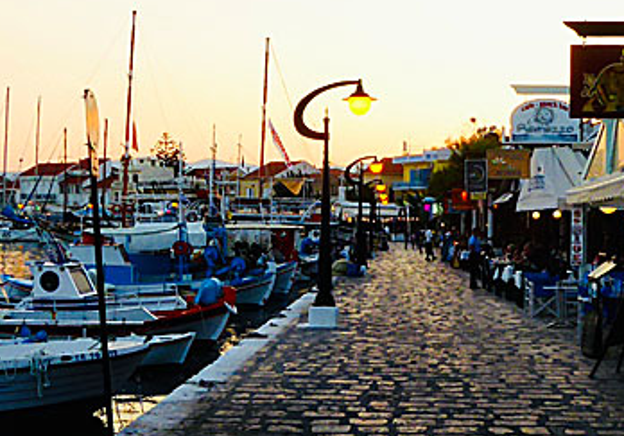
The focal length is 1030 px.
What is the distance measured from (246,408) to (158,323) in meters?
13.8

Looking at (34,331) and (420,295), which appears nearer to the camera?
(34,331)

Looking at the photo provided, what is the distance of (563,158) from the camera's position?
2793cm

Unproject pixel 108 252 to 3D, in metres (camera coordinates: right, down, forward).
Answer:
(-6.01, 1.01, 30.96)

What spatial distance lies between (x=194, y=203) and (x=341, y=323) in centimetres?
4672

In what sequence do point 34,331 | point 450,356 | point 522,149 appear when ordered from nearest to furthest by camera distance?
point 450,356 < point 34,331 < point 522,149

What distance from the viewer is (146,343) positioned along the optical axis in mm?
17271

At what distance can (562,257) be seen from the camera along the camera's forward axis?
92.1ft

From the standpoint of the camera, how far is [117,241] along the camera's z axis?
36139mm

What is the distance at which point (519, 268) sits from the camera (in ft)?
83.5

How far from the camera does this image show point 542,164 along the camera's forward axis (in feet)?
98.3

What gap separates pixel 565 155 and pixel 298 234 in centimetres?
2629

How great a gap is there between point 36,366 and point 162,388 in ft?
18.6

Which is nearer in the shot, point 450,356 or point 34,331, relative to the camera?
point 450,356

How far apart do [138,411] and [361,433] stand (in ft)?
30.2

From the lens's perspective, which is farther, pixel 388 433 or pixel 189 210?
pixel 189 210

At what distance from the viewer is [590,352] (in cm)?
1451

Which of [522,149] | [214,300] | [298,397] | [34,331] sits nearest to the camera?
[298,397]

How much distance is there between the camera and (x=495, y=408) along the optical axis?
34.3ft

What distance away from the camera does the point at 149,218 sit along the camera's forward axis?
60.3m

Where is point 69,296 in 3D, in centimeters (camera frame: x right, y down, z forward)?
(-545, 178, 2354)

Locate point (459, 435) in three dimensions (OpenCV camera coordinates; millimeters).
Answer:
(1317, 1928, 9133)

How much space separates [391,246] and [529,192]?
177ft
